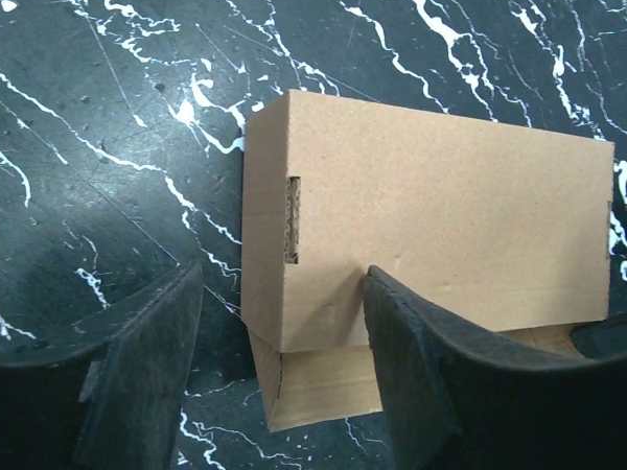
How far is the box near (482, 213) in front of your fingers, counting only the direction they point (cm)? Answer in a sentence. Along the gripper's pointing direction, the box near (482, 213) lies ahead of the fingertips by 3.2 centimeters.
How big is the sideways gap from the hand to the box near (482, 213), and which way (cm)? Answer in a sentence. The horizontal offset in the image from the tool tip to the box near (482, 213) is 8.5 centimeters right.
